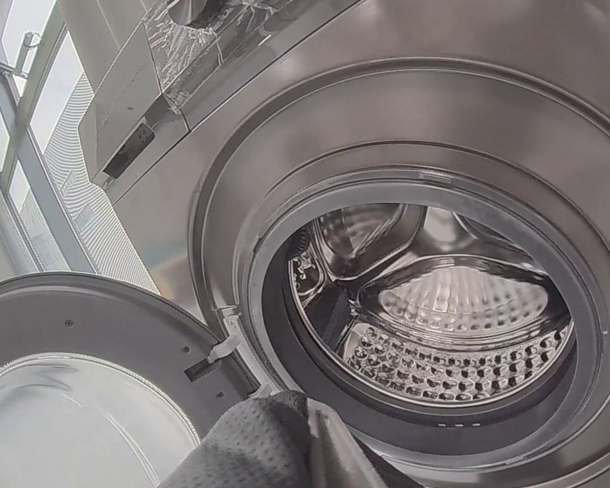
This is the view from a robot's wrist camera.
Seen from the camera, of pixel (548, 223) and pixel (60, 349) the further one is pixel (60, 349).
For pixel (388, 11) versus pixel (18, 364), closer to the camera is pixel (388, 11).
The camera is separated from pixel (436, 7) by 14.4 centimeters.
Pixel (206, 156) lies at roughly 26.9 centimeters from the camera.
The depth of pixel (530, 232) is 17.6 centimeters.
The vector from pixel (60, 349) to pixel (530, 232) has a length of 42.3 centimeters.
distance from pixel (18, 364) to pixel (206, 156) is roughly 30.7 centimeters
